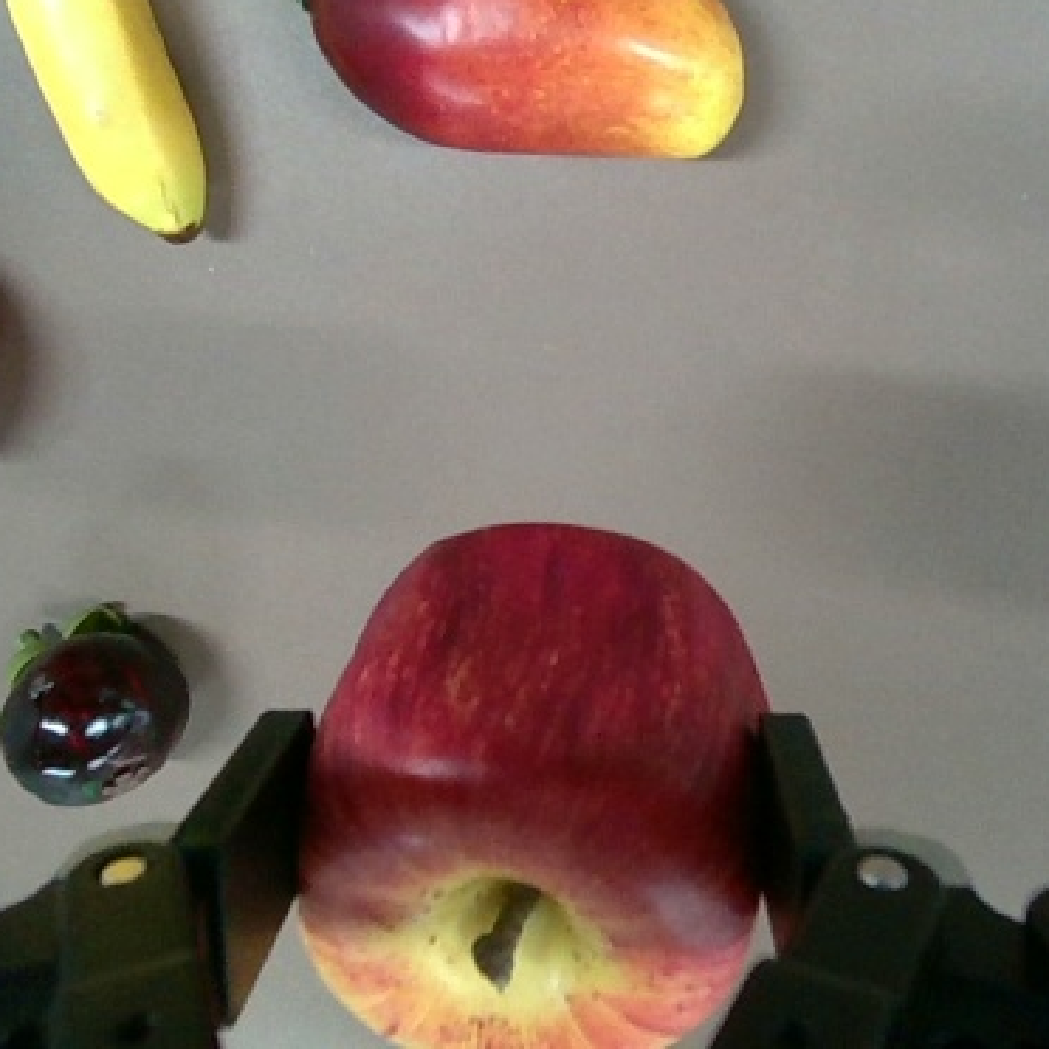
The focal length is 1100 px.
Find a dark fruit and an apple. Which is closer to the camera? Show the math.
Dark fruit: at (94, 717), depth ≈ 36.7 cm
Apple: at (525, 853), depth ≈ 12.6 cm
Depths: 12.6 < 36.7
Answer: apple
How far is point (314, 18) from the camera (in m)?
0.297
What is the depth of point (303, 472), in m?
0.380
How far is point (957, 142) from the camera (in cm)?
32.2
